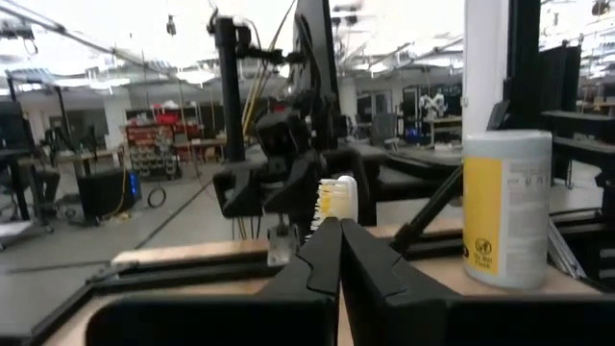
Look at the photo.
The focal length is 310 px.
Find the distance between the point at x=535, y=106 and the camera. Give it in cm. 48.9
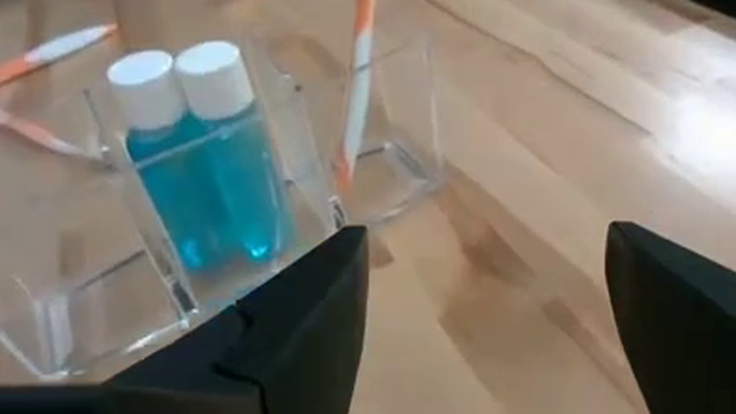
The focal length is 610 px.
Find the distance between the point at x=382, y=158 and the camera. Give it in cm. 31.2
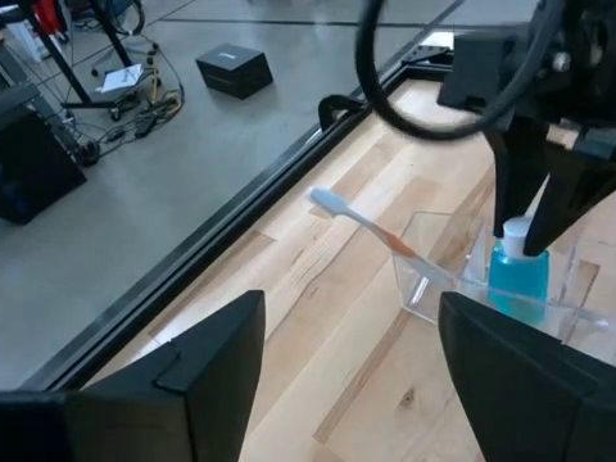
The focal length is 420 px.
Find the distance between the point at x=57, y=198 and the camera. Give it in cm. 248.9
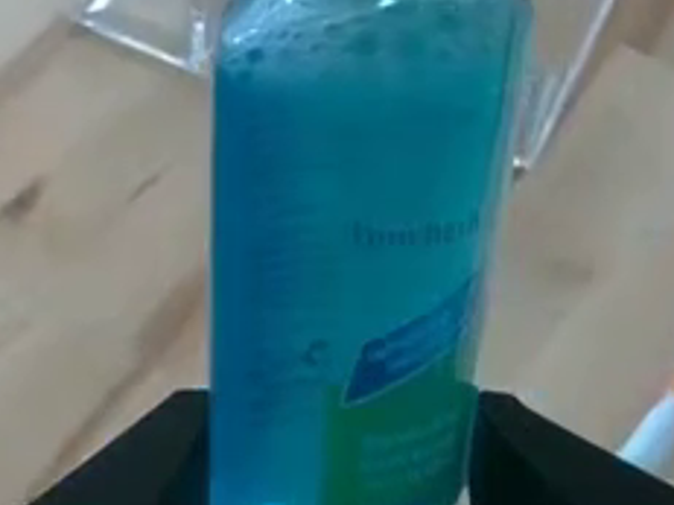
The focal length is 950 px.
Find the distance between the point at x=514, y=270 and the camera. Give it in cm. 31.4
